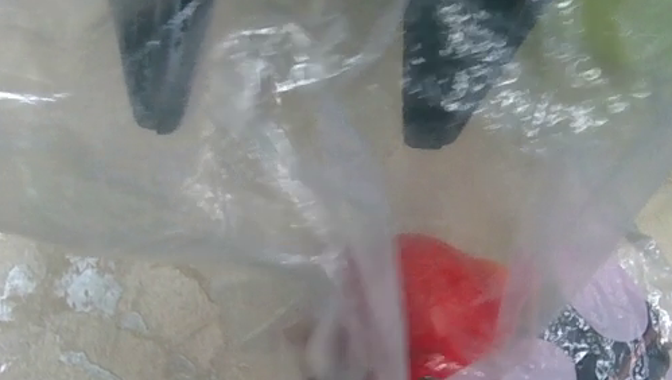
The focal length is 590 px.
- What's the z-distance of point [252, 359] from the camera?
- 20.9 centimeters
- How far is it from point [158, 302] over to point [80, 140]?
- 6.1 centimeters
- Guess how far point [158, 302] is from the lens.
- 20.6 centimeters
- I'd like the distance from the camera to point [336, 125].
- 21.1 centimeters
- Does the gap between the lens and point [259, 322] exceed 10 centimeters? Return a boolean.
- true
